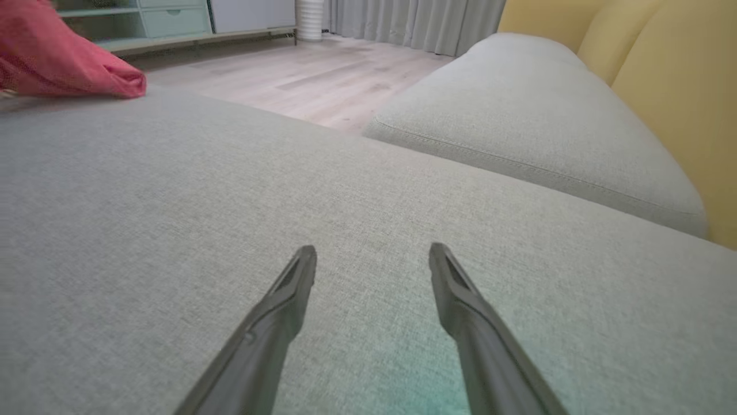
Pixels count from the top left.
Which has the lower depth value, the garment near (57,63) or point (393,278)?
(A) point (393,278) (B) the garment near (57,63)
A
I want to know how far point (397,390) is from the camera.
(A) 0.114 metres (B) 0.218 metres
A
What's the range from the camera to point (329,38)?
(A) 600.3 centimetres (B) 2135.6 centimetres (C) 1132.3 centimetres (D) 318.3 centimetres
D
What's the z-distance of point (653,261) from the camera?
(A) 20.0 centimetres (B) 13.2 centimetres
A
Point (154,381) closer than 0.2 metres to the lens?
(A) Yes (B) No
A
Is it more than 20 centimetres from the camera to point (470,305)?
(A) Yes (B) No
B
